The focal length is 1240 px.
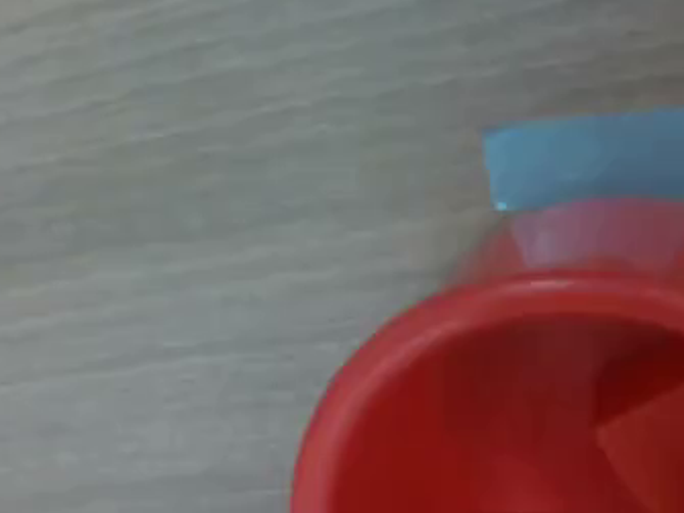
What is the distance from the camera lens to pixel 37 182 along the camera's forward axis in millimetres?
283

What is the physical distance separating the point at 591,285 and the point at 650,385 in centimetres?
5.8

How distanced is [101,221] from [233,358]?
4.3cm

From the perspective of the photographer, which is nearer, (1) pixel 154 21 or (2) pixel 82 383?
(1) pixel 154 21

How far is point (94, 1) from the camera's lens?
0.265 metres

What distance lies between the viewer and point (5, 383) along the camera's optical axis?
11.93 inches

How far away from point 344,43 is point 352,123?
0.017 meters

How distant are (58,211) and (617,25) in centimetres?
13.1

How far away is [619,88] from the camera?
240 mm

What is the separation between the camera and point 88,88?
0.272m

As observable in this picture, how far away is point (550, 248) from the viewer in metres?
0.216

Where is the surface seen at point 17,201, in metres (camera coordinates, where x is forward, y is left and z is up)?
(0.286, 0.075, 0.013)

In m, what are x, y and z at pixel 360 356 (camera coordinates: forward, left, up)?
(0.195, -0.003, -0.016)

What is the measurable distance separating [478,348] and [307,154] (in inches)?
2.14

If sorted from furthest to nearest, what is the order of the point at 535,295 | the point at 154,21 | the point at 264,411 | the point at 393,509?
the point at 264,411
the point at 154,21
the point at 393,509
the point at 535,295

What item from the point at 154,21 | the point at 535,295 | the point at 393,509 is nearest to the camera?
the point at 535,295

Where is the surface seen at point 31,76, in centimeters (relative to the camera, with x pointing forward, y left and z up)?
(27.4, 6.9, 4.0)

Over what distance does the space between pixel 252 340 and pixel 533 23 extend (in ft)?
0.311

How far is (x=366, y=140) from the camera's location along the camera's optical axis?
25.8cm

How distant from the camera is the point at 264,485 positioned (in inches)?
11.49

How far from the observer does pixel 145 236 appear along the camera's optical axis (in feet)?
0.917

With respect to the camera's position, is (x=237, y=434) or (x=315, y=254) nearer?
(x=315, y=254)

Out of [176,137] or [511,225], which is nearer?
[511,225]
